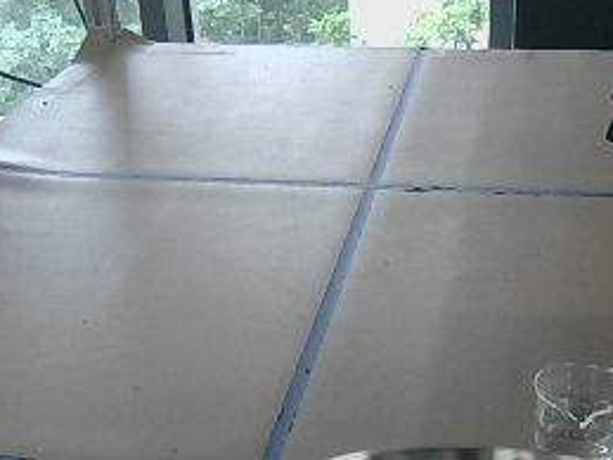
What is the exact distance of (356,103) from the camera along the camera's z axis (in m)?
1.15

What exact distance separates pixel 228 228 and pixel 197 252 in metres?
0.05

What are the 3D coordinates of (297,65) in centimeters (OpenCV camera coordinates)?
(-1.0, -18.6, 127.3)

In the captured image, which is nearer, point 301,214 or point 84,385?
point 84,385

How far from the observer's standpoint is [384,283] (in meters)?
0.80

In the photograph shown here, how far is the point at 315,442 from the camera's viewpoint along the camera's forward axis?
631 millimetres

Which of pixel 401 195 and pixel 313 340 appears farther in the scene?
pixel 401 195

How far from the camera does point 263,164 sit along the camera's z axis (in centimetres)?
100.9

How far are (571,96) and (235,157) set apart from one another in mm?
362

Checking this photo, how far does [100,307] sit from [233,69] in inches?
21.02

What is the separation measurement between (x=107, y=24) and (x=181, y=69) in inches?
4.64

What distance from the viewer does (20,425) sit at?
0.66 metres

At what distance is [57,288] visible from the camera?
81.8cm

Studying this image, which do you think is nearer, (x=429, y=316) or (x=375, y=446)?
(x=375, y=446)

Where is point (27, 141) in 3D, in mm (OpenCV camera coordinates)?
(-269, -85, 1093)

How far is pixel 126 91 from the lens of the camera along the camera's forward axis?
3.979 feet

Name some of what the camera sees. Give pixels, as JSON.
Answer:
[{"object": "clear glass cup", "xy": [581, 413]}]

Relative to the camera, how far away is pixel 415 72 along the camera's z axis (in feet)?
4.02
